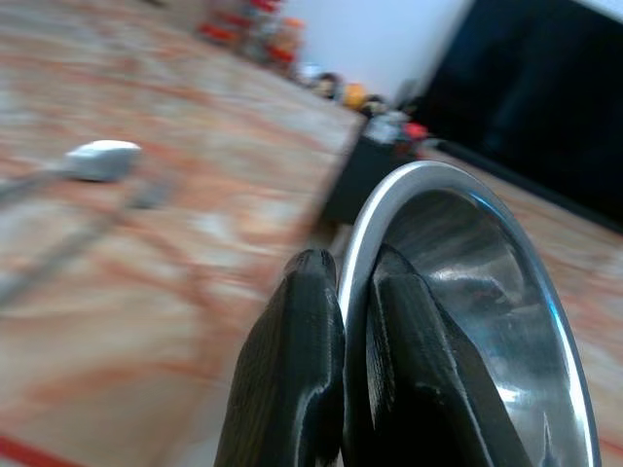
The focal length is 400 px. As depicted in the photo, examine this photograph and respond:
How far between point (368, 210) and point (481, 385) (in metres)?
0.048

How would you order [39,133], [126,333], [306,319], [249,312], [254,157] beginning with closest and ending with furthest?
[306,319] < [126,333] < [249,312] < [39,133] < [254,157]

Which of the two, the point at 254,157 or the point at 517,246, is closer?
the point at 517,246

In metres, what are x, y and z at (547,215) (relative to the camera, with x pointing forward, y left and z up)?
(0.765, -0.453, 0.042)

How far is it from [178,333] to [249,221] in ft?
0.455

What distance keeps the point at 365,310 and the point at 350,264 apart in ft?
0.034

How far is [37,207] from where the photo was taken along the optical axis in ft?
0.856

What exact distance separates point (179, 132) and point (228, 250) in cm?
21.2

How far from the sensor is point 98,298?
8.68 inches

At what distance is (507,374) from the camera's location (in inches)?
6.28

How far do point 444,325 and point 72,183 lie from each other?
0.311 m

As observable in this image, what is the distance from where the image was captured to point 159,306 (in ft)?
0.759

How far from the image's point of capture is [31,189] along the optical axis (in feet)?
0.897

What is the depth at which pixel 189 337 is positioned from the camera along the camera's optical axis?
222 millimetres

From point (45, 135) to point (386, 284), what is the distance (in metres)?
0.369

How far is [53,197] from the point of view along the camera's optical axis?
27.4 centimetres

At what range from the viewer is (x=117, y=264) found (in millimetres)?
246

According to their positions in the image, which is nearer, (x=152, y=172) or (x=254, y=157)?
(x=152, y=172)

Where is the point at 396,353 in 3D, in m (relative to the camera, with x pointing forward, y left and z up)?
(0.063, -0.013, -0.018)

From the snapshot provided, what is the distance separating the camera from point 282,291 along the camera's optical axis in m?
0.073

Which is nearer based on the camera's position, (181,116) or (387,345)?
(387,345)

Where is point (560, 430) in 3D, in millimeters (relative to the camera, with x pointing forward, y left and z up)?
(149, -93, -73)

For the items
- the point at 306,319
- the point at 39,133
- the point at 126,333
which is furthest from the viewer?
the point at 39,133
